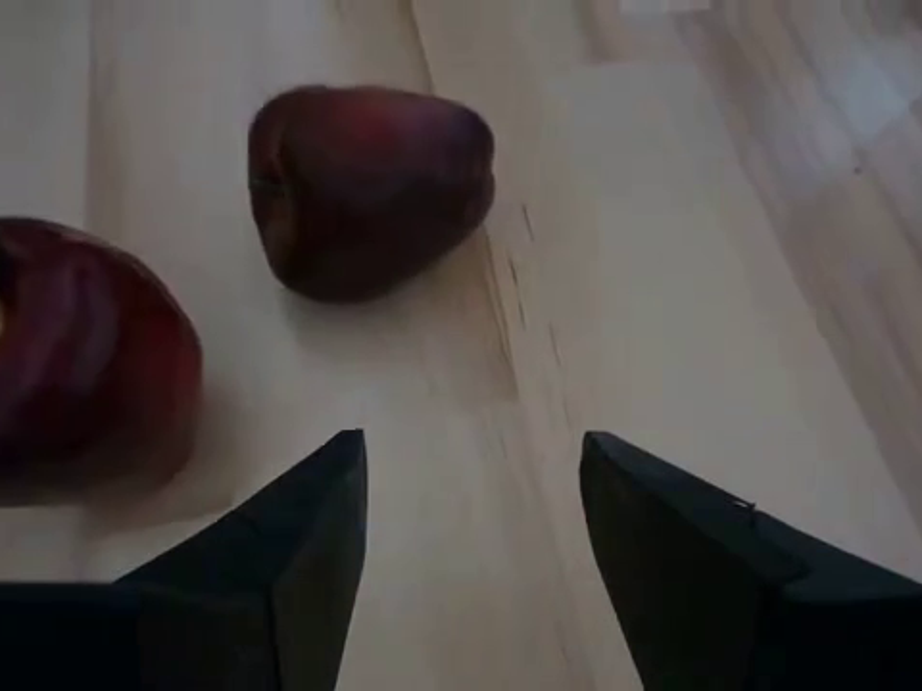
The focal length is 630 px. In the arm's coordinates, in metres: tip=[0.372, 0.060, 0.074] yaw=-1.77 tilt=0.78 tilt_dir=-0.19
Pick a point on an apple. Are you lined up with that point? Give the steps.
Apple: pixel (371, 154)
Spot straight below the gripper: (462, 528)
Error right in the image ≈ -0.025 m
Error up in the image ≈ 0.089 m
Image right, in the arm's axes = (cos(yaw), sin(yaw)) = (cos(-1.77), sin(-1.77)) = (-0.198, -0.980)
Image up, in the arm's axes = (-sin(yaw), cos(yaw)) = (0.980, -0.198)
Move = error right * image right + error up * image up = -0.025 * (-0.198, -0.980) + 0.089 * (0.980, -0.198) = (0.092, 0.007) m
Target = tip + move = (0.372, 0.060) + (0.092, 0.007) = (0.464, 0.067) m
Distance to move = sqrt(0.092^2 + 0.007^2) = 0.092 m
Lined up (within 0.02 m)? 0.092 >= 0.02, so no
